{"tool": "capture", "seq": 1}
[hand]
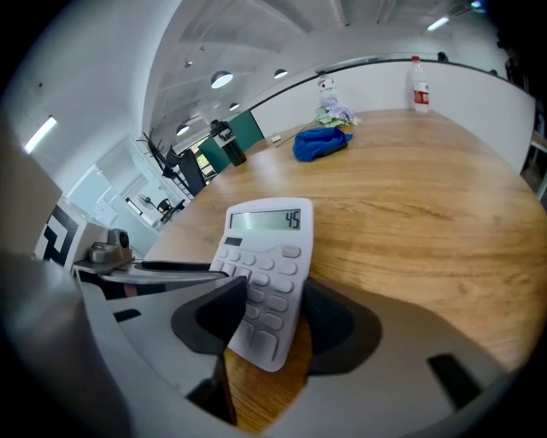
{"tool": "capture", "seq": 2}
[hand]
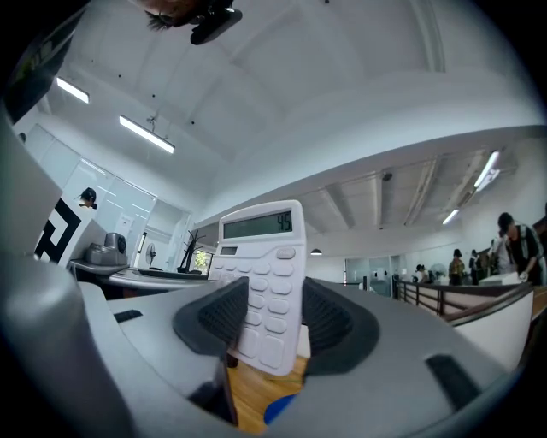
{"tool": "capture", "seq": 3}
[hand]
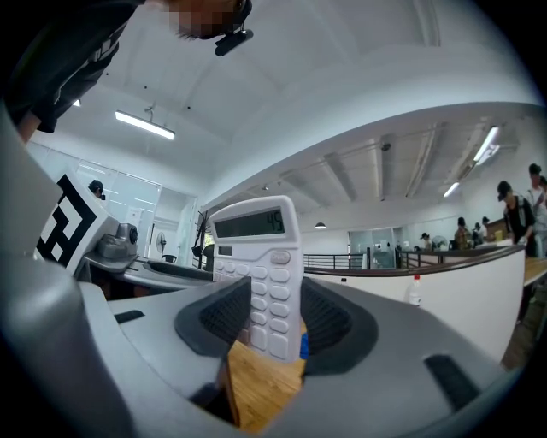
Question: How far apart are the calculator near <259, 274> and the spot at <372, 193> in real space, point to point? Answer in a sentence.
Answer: It comes to 5707mm.

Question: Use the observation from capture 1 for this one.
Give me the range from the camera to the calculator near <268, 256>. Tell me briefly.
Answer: Depth: 108mm.

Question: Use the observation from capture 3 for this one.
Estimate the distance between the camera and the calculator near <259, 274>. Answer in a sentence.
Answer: It's about 111mm away.

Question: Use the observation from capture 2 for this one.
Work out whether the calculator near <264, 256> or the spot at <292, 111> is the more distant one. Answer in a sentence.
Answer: The spot at <292, 111> sits farther back.

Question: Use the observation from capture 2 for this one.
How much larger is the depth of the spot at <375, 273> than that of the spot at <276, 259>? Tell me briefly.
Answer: 3892mm behind.

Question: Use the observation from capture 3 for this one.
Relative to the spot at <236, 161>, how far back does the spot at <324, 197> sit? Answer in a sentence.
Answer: I'd say 2943mm.

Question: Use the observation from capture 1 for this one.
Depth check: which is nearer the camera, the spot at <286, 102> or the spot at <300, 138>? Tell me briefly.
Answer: Going with the spot at <300, 138>.

